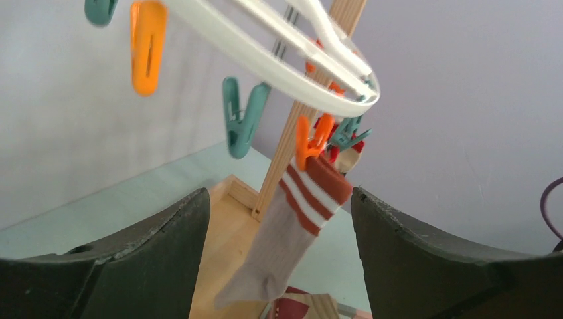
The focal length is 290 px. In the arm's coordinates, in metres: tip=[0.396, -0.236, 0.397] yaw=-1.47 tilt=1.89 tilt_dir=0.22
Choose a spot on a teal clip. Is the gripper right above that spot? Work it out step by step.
Teal clip: pixel (98, 18)
Where the gripper would land: below the picture
Offset right in the picture ≈ -0.130 m
Offset up in the picture ≈ 0.073 m
Picture right, in the arm's axes = (cos(yaw), sin(yaw)) = (cos(-1.47), sin(-1.47)) = (0.101, -0.995)
Picture up, in the arm's axes = (-sin(yaw), cos(yaw)) = (0.995, 0.101)
Move = offset right * picture right + offset up * picture up = -0.130 * (0.101, -0.995) + 0.073 * (0.995, 0.101) = (0.060, 0.137) m
Target = tip + move = (0.396, -0.236) + (0.060, 0.137) = (0.456, -0.099) m
Distance to move = sqrt(0.060^2 + 0.137^2) = 0.150 m
Lined up (within 0.02 m)? 0.150 >= 0.02, so no
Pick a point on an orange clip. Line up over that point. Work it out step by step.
Orange clip: pixel (309, 147)
Where the gripper would land: below the picture
Offset right in the picture ≈ 0.032 m
Offset up in the picture ≈ 0.101 m
Picture right, in the arm's axes = (cos(yaw), sin(yaw)) = (cos(-1.47), sin(-1.47)) = (0.101, -0.995)
Picture up, in the arm's axes = (-sin(yaw), cos(yaw)) = (0.995, 0.101)
Move = offset right * picture right + offset up * picture up = 0.032 * (0.101, -0.995) + 0.101 * (0.995, 0.101) = (0.104, -0.022) m
Target = tip + move = (0.396, -0.236) + (0.104, -0.022) = (0.500, -0.258) m
Distance to move = sqrt(0.104^2 + (-0.022)^2) = 0.106 m
Lined up to begin with (within 0.02 m)? 0.106 >= 0.02, so no
